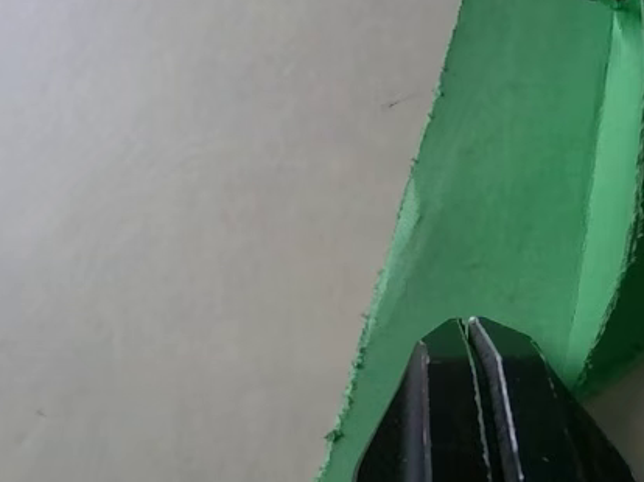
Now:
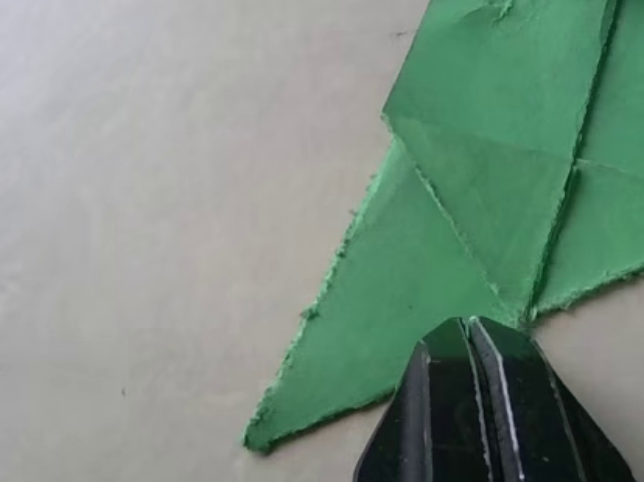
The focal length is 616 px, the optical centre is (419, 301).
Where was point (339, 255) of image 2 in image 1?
[357, 367]
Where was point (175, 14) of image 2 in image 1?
[172, 131]
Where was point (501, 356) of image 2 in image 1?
on the gripper
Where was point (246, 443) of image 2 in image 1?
out of view
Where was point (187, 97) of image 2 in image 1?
[192, 215]
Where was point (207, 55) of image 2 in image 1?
[207, 167]
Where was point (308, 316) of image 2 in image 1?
[333, 438]
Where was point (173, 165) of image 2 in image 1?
[186, 289]
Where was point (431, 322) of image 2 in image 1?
hidden
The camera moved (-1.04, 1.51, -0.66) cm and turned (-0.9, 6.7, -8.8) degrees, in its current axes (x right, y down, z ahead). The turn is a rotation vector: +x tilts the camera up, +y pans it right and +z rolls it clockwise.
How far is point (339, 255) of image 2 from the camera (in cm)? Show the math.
In image 1: (357, 367)
Lens distortion: small
Without the rotation = (357, 367) rotated by (0.9, -6.7, 8.8) degrees = (275, 342)
Shift in y = 342 − 255 = 87 px
Pixels from centre = 342 − 301 = 41 px
Depth = (focal length × move down − pixels from centre × move ahead) / shift = (616 × 1.51 − 41 × (-0.66)) / 87 = (930.16 − (-27.06)) / 87 = 957.22 / 87 = 11.0 cm
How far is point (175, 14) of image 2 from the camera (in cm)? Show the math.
In image 1: (172, 131)
Lens distortion: small
Without the rotation = (172, 131) rotated by (0.9, -6.7, 8.8) degrees = (115, 67)
Shift in x = 115 − 175 = -60 px
Pixels from centre = 115 − 419 = -304 px
Depth = (focal length × move right − pixels from centre × move ahead) / shift = (616 × (-1.04) − (-304) × (-0.66)) / (-60) = (-640.64 − 200.64) / (-60) = -841.28 / (-60) = 14.0 cm
